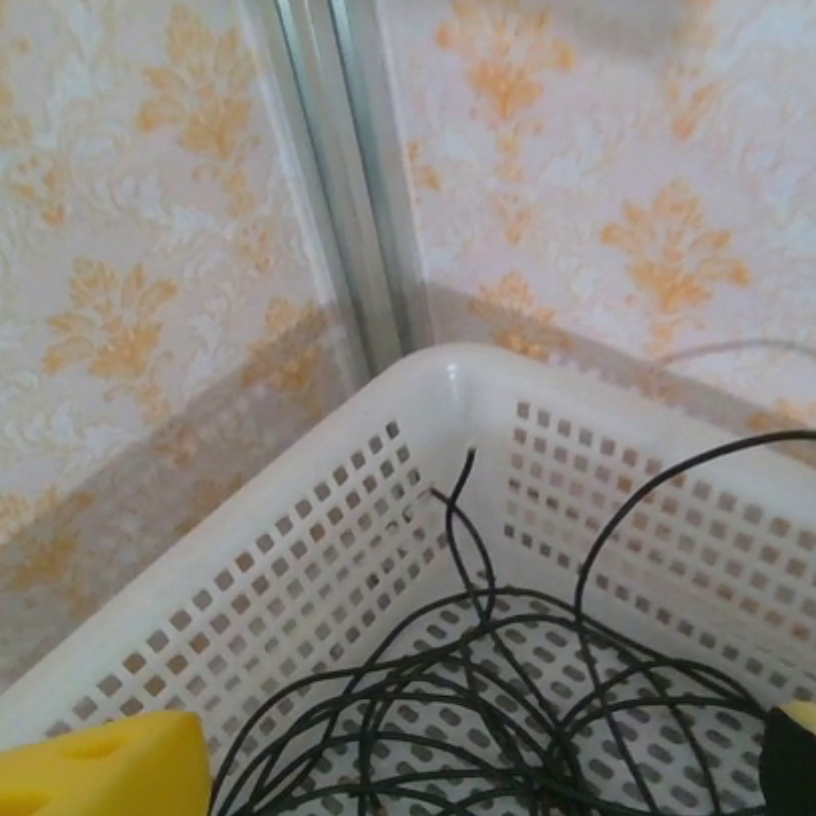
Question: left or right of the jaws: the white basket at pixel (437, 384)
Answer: That's left.

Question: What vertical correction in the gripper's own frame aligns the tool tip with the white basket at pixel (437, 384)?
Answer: The gripper should go 48 millimeters down.

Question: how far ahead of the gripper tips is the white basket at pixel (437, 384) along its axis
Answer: The white basket at pixel (437, 384): 248 millimeters.

